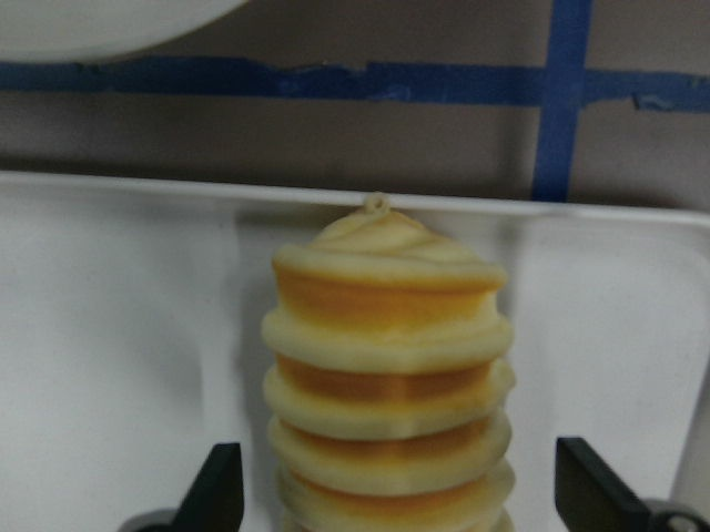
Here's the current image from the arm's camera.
**Question:** How should I move, left or right, to get my gripper in line with the plate @ (137,283)?
**Answer:** left

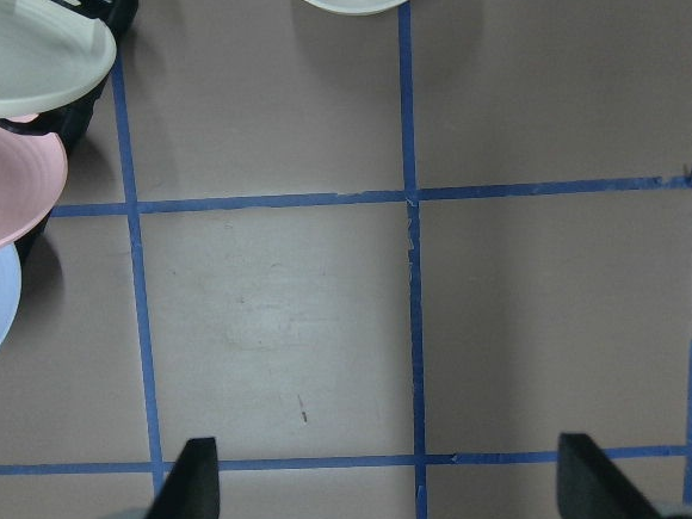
**Question:** How should I move, left or right, to get my gripper in line with the plate @ (10,174)?
**Answer:** left

